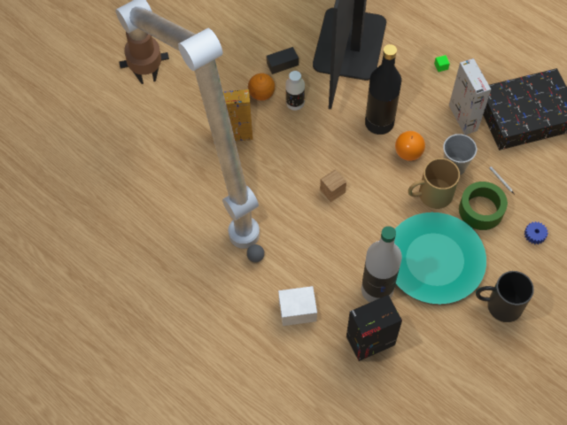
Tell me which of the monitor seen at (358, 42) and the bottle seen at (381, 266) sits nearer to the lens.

the bottle

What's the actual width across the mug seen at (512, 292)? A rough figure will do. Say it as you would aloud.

twelve centimetres

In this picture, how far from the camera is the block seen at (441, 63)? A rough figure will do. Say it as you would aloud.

two hundred thirty-nine centimetres

